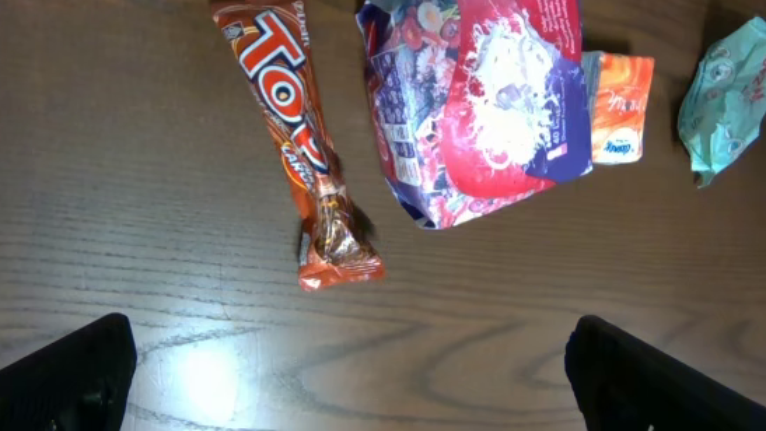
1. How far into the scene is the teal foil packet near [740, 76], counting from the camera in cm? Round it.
33 cm.
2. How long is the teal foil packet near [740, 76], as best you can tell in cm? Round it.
11 cm.
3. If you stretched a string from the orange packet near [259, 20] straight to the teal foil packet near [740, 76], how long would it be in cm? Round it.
35 cm.
